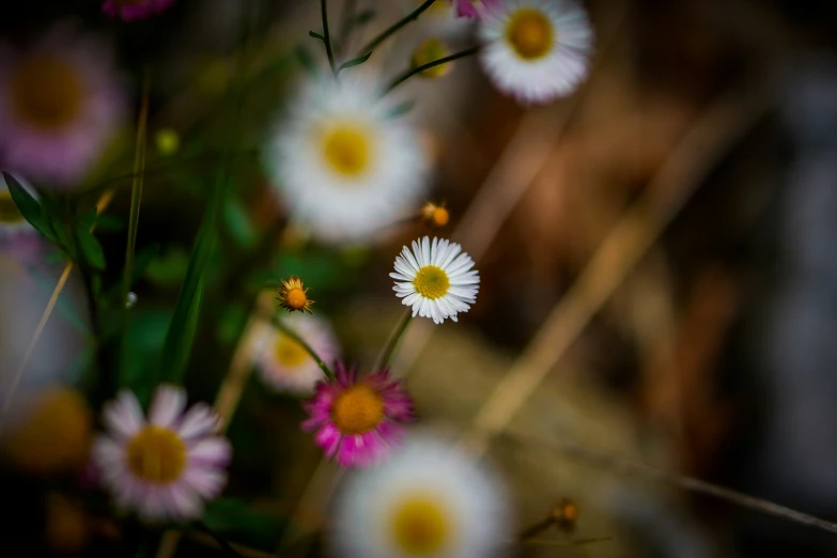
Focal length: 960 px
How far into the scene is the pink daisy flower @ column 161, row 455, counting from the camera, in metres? The camera is separated from the pink daisy flower @ column 161, row 455 by 0.116 meters.
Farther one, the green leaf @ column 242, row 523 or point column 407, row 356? Checking the green leaf @ column 242, row 523 against point column 407, row 356, the farther from the camera turns out to be point column 407, row 356.
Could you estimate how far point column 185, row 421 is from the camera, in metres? Point column 185, row 421 appears at a camera distance of 0.120 meters.
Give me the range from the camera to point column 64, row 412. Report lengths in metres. Measured from the camera, point column 64, row 412 is 0.141 meters away.
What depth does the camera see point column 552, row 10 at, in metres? The camera is separated from point column 552, row 10 by 0.140 meters.
